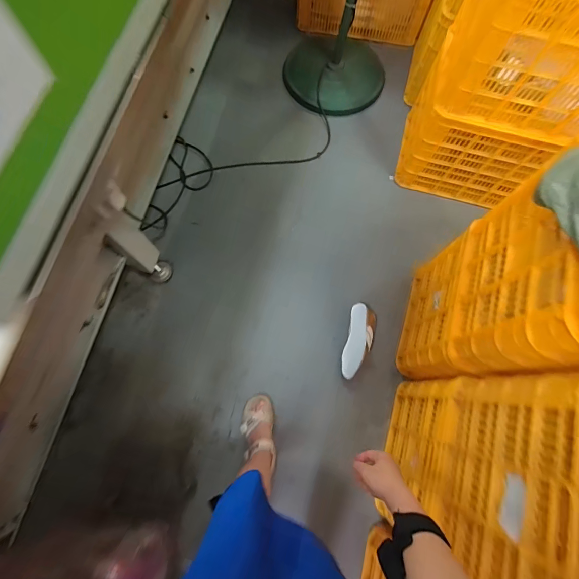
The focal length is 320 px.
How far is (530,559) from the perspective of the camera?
0.44 meters

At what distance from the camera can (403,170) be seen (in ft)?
4.56

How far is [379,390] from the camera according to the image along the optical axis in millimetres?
1099

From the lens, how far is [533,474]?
0.47 m

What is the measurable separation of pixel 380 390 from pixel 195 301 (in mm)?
732

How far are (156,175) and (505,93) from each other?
1.09 metres

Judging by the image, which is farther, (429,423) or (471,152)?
(471,152)

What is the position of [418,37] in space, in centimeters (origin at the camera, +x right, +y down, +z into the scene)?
(62.2, -121.3, 155.8)

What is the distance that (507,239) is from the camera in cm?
69.7

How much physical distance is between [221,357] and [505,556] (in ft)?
2.92

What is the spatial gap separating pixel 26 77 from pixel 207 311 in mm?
912

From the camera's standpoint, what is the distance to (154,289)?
1193 millimetres

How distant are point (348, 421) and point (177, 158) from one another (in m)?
1.22

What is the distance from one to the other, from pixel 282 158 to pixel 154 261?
69.7 centimetres

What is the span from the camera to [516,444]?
0.53m

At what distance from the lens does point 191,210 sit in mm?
1315

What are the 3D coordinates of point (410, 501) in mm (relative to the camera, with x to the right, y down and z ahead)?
(162, 285, 435)

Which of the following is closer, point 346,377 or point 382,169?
point 346,377

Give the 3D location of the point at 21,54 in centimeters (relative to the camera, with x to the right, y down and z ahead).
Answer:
(-27.2, -23.9, 32.8)

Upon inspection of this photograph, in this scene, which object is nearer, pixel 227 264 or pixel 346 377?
pixel 346 377

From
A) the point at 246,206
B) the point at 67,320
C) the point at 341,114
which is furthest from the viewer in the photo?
the point at 341,114

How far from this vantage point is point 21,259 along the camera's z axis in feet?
1.22

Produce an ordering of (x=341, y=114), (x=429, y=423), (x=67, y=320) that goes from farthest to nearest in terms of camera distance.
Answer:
(x=341, y=114) → (x=429, y=423) → (x=67, y=320)
